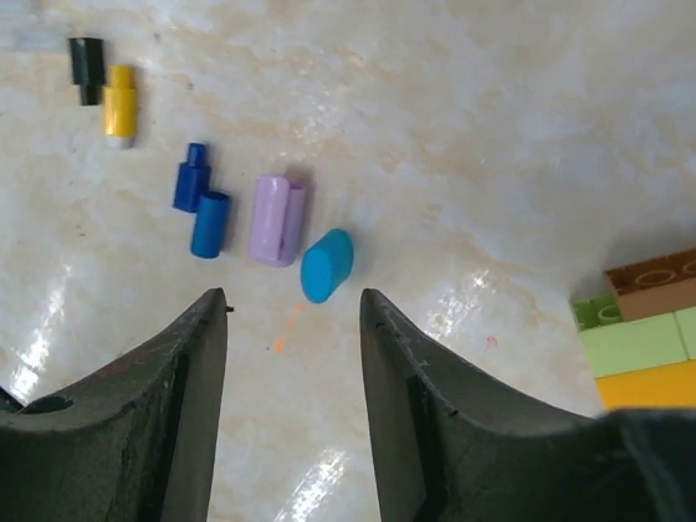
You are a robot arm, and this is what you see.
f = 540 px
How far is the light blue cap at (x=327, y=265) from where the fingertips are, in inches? 3 in
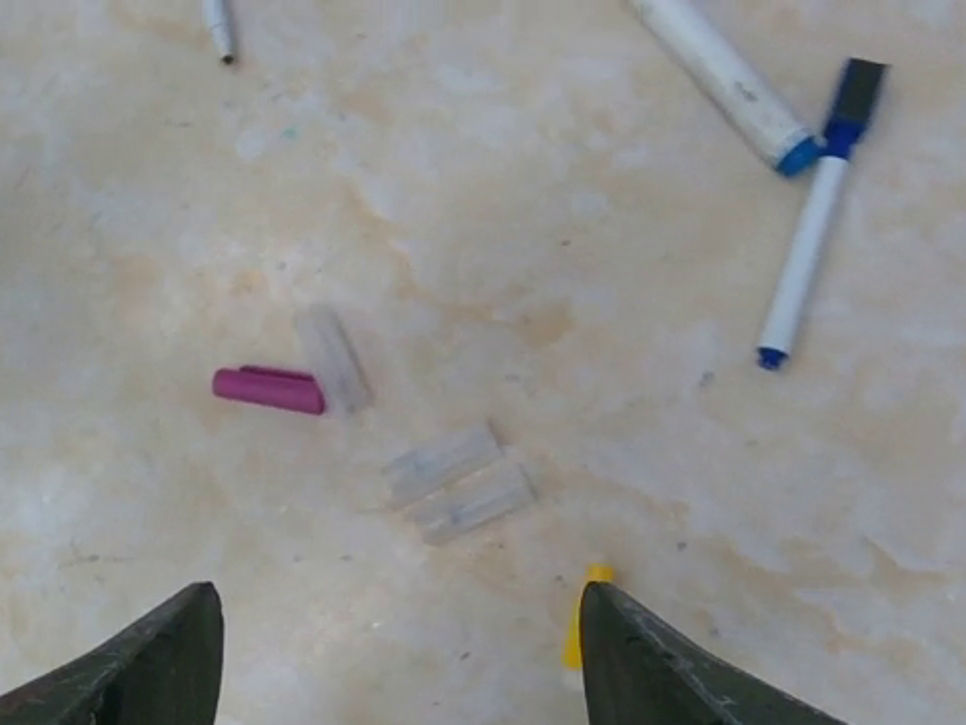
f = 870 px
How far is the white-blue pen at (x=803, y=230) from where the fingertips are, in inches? 8 in
